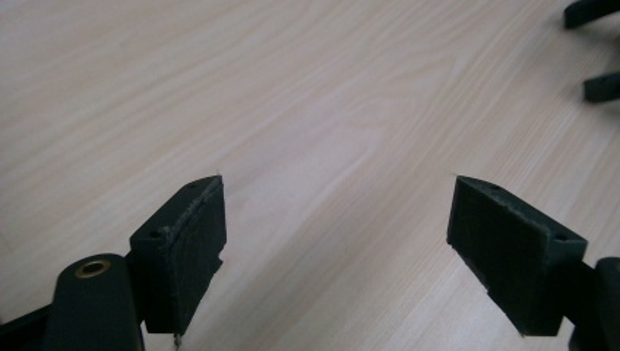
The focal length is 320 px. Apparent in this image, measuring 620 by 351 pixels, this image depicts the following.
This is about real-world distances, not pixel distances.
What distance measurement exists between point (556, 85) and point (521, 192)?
12.3cm

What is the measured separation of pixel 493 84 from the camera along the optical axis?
264 mm

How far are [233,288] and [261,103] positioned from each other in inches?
5.02

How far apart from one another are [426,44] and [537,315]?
0.257 meters

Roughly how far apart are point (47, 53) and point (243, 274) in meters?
0.220

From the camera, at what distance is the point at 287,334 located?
0.540ft

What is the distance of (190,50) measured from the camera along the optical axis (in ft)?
0.805

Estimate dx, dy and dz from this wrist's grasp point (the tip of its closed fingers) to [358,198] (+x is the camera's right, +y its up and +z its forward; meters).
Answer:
(0.021, -0.007, 0.089)

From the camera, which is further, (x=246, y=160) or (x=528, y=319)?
(x=246, y=160)

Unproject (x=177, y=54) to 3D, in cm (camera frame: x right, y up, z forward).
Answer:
(-10.2, 9.3, 24.2)

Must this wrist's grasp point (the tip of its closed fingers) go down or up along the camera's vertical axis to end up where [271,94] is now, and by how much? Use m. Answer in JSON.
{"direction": "up", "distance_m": 0.067}

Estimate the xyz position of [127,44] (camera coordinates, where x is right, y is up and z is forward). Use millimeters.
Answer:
(-140, 101, 243)

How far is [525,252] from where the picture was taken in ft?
0.237

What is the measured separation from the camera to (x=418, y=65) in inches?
10.38

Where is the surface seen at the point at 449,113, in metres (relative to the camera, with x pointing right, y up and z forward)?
(0.107, 0.048, 0.244)

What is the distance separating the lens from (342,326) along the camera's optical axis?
0.168 metres

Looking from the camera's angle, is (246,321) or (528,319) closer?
(528,319)

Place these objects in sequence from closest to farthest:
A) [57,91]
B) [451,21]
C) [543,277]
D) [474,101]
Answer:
1. [543,277]
2. [57,91]
3. [474,101]
4. [451,21]

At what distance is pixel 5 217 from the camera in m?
0.177

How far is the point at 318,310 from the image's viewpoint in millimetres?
171

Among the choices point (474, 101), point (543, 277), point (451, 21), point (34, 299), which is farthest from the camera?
point (451, 21)

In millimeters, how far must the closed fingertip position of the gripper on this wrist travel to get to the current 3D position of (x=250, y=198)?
94

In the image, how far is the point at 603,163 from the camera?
0.237m

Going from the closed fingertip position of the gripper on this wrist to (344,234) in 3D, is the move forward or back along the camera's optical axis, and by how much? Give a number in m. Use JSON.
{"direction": "forward", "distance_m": 0.078}

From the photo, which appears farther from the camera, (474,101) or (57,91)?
(474,101)

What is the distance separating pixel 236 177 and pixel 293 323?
92 millimetres

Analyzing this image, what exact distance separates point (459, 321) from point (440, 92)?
0.167m
